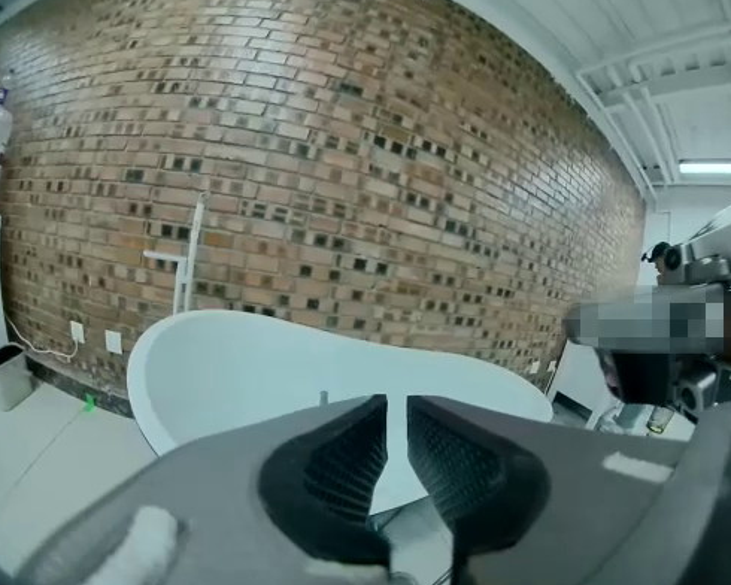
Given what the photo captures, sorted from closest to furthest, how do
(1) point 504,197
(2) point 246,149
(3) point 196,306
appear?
(2) point 246,149 → (3) point 196,306 → (1) point 504,197

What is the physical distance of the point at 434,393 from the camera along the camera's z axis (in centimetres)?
93.2

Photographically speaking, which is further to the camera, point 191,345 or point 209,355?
point 209,355

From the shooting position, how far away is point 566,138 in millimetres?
956

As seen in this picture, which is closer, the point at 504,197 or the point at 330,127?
the point at 330,127

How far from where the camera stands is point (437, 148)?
816mm

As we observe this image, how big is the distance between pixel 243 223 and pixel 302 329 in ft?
1.407

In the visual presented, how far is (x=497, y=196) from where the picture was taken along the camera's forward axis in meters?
0.927

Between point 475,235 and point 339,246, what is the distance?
0.620 m

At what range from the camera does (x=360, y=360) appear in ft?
2.851

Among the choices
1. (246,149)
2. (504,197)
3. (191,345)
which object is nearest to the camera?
(191,345)

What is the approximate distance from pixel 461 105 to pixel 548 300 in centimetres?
125.3

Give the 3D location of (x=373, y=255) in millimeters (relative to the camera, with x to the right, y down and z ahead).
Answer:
(31, -142, 862)

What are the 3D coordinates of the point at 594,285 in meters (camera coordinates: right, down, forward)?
(1.884, -0.047, 1.317)

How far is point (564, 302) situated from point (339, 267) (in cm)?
155.2

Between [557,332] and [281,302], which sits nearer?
[281,302]

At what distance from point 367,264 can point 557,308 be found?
1360 millimetres

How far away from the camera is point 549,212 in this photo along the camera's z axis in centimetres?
103.3

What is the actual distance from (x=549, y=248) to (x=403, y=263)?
98.8cm

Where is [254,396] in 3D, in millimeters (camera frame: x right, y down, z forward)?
(-353, 323, 649)

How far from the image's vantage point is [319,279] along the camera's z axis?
2.744 feet

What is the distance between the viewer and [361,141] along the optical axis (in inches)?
29.50

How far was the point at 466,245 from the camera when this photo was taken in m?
0.946
